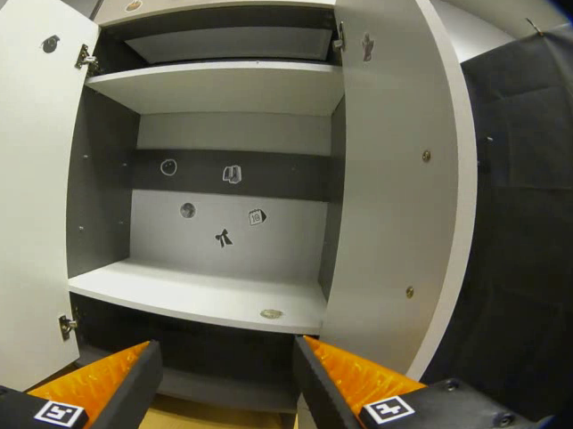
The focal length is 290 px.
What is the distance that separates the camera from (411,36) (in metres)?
0.16

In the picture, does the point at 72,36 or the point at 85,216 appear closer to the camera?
the point at 72,36

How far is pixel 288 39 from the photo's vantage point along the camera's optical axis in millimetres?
539

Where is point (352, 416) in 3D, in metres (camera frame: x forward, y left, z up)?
(0.075, -0.029, -0.080)

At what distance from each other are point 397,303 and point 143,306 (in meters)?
0.41

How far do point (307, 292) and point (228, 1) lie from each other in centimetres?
68.0

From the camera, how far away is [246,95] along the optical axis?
1.765 feet

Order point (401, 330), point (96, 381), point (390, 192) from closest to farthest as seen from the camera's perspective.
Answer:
point (96, 381) < point (401, 330) < point (390, 192)

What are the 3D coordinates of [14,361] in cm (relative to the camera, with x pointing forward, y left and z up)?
(23.6, 41.6, -28.3)

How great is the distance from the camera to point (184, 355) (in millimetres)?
559

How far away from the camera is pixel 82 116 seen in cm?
41.5

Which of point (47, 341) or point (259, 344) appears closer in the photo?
point (47, 341)

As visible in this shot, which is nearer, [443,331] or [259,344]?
[443,331]

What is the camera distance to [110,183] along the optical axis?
564mm

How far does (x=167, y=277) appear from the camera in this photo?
0.58 m

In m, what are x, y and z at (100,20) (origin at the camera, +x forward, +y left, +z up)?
(0.358, 0.345, 0.466)

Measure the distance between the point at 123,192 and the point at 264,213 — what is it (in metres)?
0.36

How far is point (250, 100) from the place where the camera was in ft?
1.87

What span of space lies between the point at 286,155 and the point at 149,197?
37.7 cm

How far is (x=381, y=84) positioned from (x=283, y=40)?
0.43m

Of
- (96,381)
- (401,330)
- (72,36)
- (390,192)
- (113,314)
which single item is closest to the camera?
(96,381)

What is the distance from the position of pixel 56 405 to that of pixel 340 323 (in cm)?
31.7

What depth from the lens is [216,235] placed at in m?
0.70
